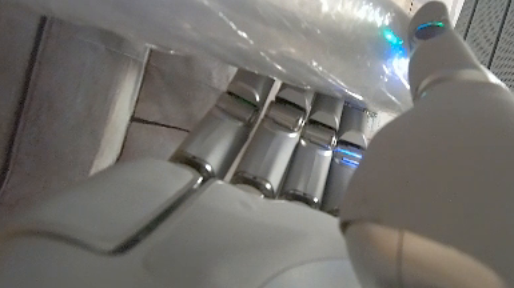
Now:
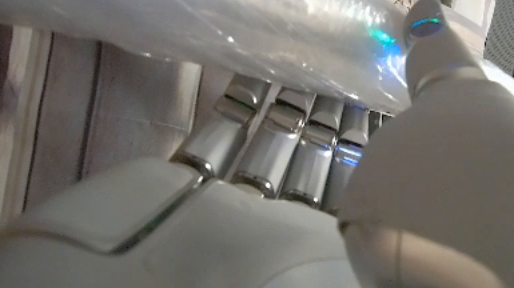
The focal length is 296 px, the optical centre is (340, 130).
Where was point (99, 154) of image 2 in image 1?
[48, 68]
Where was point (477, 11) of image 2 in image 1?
out of view
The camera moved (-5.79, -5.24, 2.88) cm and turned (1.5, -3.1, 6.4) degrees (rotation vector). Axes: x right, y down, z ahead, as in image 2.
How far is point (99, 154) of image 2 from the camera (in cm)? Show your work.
In image 1: (48, 68)
Lens distortion: small, but non-square pixels can throw off triangulation
Estimated depth ≈ 39.6 cm
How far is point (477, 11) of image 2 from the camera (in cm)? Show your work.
In image 1: out of view, so can't triangulate
Estimated depth ≈ 73.8 cm
